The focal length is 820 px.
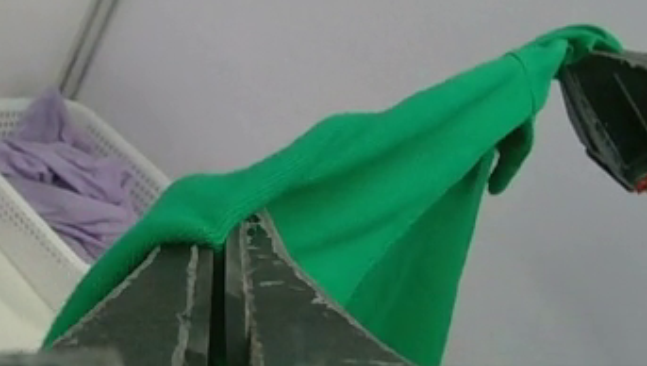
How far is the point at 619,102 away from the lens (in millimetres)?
460

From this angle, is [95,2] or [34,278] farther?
[95,2]

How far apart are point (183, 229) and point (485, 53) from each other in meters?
0.86

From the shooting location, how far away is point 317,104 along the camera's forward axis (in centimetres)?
104.0

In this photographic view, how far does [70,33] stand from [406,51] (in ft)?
1.64

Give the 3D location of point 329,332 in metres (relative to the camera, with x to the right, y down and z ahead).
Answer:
(0.000, 0.015, 0.084)

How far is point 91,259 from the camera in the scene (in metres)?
1.03

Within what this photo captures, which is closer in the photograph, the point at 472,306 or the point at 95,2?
the point at 472,306

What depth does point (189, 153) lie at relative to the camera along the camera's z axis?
113.7cm

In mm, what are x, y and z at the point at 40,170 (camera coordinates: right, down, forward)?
(-369, -15, 1031)

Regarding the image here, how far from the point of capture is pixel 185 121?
1133 millimetres

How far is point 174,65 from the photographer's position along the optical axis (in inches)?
44.52

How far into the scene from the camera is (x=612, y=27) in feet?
2.87

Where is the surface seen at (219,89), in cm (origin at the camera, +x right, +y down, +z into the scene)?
(-14.4, -12.8, 110.3)

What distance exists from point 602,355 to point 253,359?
0.93m

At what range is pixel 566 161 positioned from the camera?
3.046 feet

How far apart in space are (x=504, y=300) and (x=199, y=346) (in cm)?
93.4

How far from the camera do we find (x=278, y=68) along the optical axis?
3.474 ft

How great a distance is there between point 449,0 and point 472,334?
1.283ft

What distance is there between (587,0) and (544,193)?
215 millimetres
